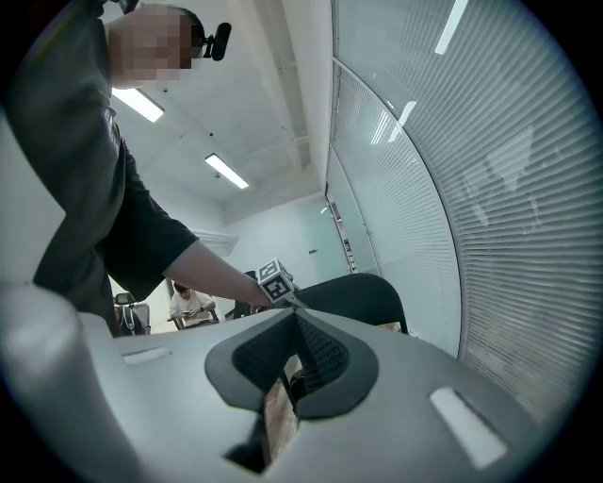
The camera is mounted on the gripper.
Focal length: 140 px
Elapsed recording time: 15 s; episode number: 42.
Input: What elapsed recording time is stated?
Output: 15 seconds
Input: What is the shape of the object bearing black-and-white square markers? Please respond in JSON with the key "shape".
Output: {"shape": "cube"}
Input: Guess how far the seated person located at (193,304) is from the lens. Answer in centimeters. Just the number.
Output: 148
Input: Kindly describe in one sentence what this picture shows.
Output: A fisheye view from a gripper shows a person in dark clothing reaching forward in an office-like room, while another person sits in the background.
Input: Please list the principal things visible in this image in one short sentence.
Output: The image shows two people, chairs, ceiling lights, glass partitions with blinds, a cube with black-and-white markers, and a gripper.
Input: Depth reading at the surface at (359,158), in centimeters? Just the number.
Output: 122
